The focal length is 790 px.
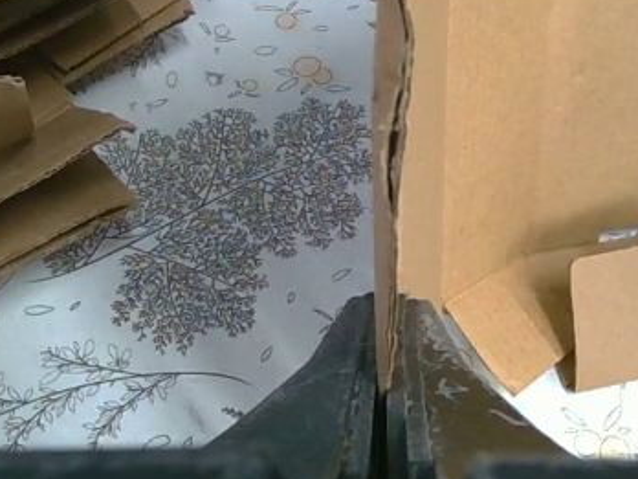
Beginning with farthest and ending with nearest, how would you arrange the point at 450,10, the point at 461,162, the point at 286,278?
the point at 286,278, the point at 461,162, the point at 450,10

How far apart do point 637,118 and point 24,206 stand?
200 millimetres

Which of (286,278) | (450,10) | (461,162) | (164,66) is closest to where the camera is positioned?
(450,10)

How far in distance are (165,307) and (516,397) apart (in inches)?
4.78

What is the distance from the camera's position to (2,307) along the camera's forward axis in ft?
0.878

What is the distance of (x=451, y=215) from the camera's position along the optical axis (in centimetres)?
25.6

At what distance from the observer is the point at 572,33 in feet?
0.805

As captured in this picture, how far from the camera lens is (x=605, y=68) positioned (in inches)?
9.95

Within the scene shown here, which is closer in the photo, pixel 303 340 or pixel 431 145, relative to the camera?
pixel 431 145

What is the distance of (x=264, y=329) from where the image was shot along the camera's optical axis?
269 mm

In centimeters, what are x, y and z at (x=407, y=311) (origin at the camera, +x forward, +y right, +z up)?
(12.9, 1.5, -1.2)

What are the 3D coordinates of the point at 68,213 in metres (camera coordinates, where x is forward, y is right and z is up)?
(0.245, -0.074, 0.008)

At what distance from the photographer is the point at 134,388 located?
25.9cm

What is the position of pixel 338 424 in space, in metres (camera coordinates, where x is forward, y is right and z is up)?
(0.084, 0.002, -0.020)

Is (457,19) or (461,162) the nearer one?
(457,19)

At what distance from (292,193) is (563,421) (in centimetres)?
12.5

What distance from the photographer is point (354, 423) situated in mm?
86

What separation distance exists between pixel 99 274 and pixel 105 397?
0.042 metres

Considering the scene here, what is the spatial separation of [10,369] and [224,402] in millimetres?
67

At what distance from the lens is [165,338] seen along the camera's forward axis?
0.266 meters

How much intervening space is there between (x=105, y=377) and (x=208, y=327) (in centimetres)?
3.5

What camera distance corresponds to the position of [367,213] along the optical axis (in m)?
0.290

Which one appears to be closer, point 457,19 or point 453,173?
point 457,19
